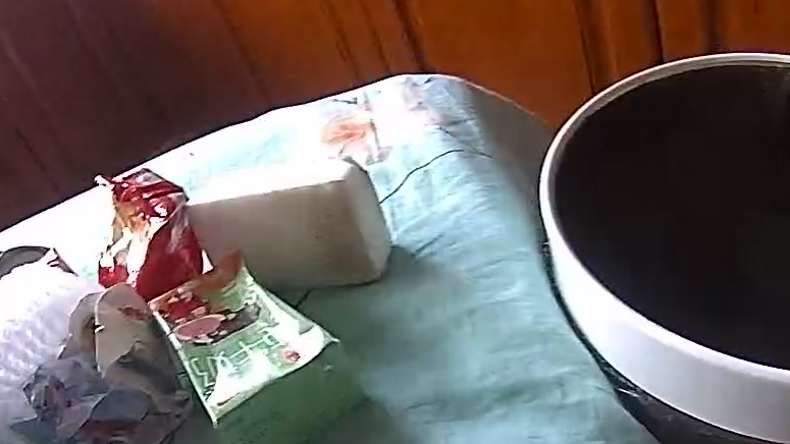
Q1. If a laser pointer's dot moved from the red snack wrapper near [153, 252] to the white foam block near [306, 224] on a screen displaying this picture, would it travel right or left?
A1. right

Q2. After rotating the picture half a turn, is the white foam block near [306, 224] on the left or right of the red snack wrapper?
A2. left

